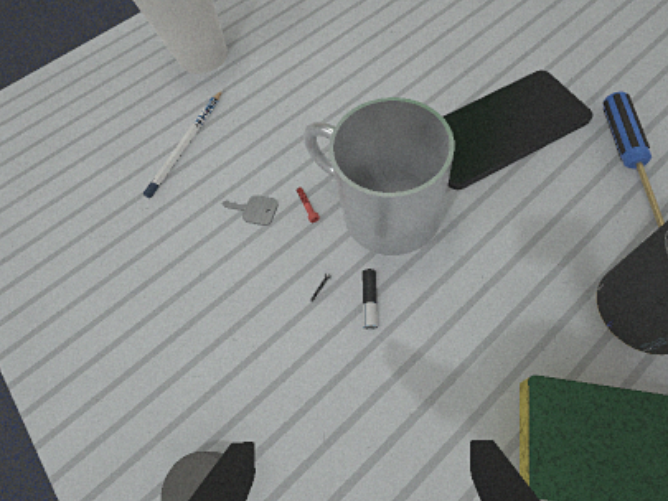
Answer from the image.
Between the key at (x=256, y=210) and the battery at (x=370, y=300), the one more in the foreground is the battery.
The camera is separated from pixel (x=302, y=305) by 33cm.
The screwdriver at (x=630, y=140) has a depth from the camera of 33cm.
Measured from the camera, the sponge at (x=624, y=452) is 23cm away.
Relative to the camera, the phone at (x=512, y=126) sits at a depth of 36cm.
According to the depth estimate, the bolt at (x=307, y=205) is 36cm from the camera.
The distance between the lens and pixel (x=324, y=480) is 28cm.
